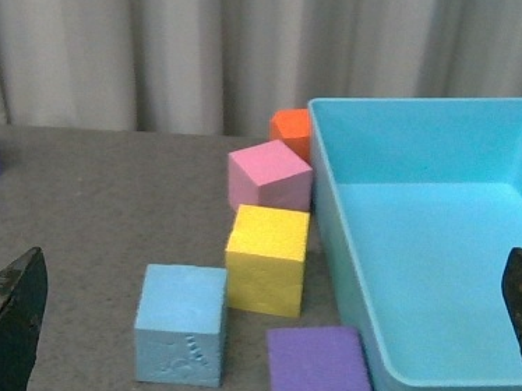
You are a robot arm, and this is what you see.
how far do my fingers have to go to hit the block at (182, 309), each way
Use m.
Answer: 0.034 metres left, 0.227 metres down, 0.199 metres forward.
